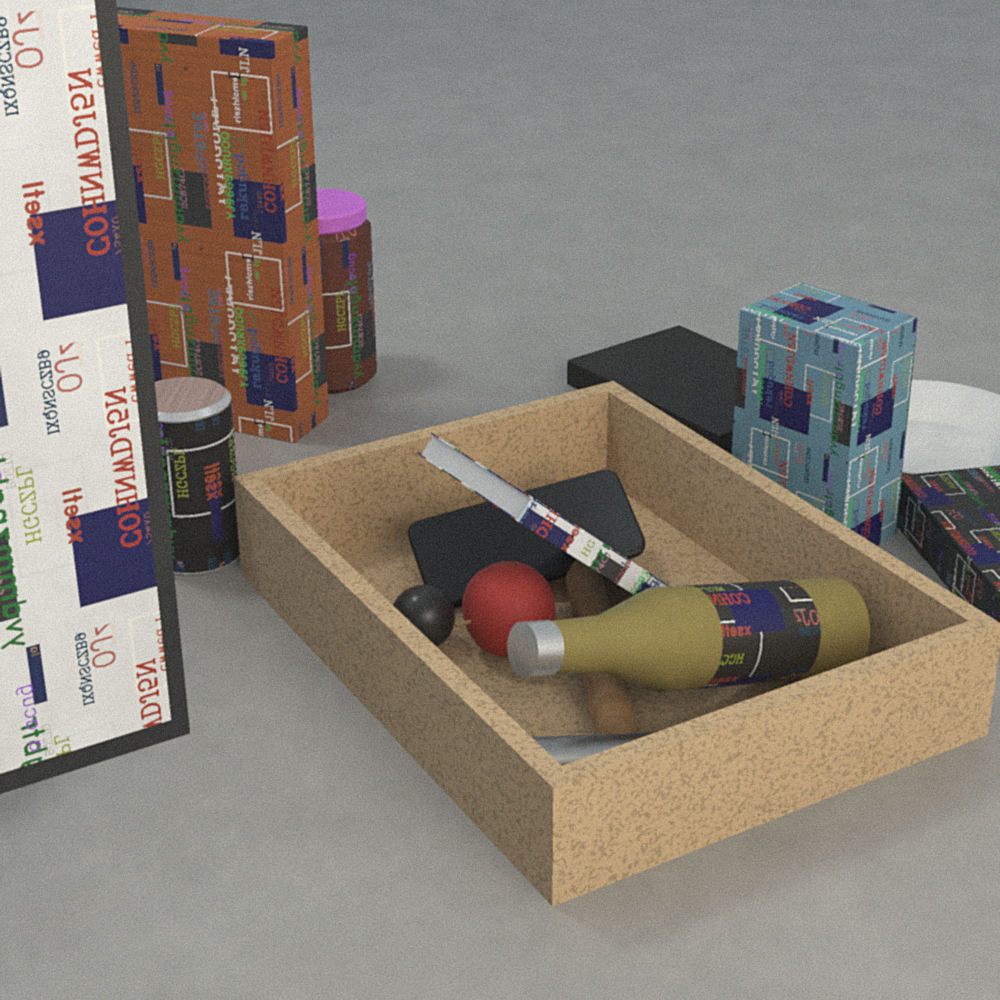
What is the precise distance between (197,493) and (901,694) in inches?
18.90

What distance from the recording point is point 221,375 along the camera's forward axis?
4.746 feet

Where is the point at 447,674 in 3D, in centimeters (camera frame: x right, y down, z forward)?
(-2.9, 9.5, 101.5)

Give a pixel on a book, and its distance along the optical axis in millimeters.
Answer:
(539, 517), 1053 millimeters

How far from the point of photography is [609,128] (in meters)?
2.202

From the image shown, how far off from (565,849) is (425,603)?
0.248 meters

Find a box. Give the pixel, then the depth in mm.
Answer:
(827, 402), 1222 mm

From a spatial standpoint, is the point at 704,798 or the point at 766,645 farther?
the point at 766,645

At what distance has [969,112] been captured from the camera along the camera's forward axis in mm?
2252

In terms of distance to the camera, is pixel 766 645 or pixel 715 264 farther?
pixel 715 264

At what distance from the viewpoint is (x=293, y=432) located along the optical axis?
144.2 cm

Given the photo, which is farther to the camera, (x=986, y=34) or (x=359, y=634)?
(x=986, y=34)

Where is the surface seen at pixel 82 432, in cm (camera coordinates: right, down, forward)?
(-17.8, -2.9, 79.3)

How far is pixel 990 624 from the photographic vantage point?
1057mm

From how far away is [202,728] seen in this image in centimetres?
110.2

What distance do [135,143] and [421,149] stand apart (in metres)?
0.781

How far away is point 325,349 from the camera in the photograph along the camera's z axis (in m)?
1.504

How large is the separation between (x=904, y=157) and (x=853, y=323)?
93.7cm

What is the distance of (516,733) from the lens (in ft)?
3.164
